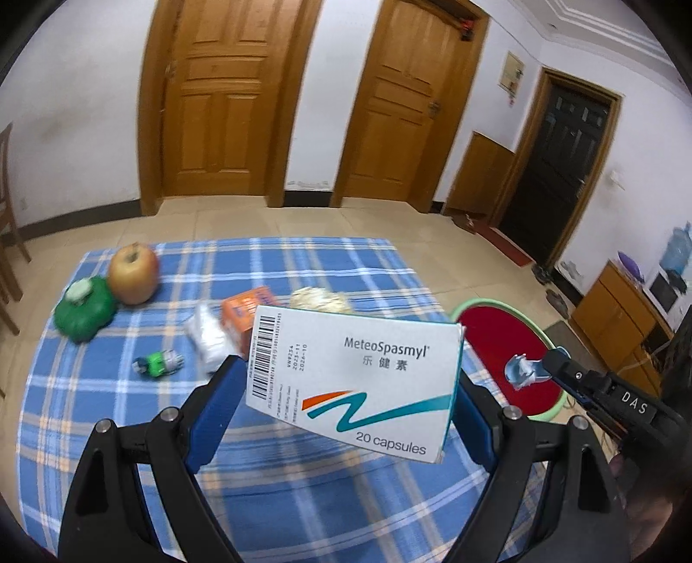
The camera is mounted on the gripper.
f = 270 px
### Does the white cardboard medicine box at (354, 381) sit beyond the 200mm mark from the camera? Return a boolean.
False

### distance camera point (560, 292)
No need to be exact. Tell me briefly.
The estimated depth of point (560, 292) from the camera is 1827mm.

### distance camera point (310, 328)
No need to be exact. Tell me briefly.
The distance from the camera to point (310, 328) is 106mm.

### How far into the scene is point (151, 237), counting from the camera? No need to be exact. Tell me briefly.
The scene depth at point (151, 237) is 1192mm.

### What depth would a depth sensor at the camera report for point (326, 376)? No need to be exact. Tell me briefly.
In camera coordinates, point (326, 376) has a depth of 97mm.

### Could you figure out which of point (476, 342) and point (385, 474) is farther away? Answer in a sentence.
Of the two, point (476, 342) and point (385, 474), the farther is point (476, 342).

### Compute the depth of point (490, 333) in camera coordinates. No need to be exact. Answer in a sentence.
Relative to the camera, point (490, 333) sits at a depth of 449mm.

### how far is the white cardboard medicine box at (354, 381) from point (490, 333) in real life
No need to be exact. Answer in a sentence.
In the real scene, point (490, 333) and the white cardboard medicine box at (354, 381) are separated by 457mm, point to point.

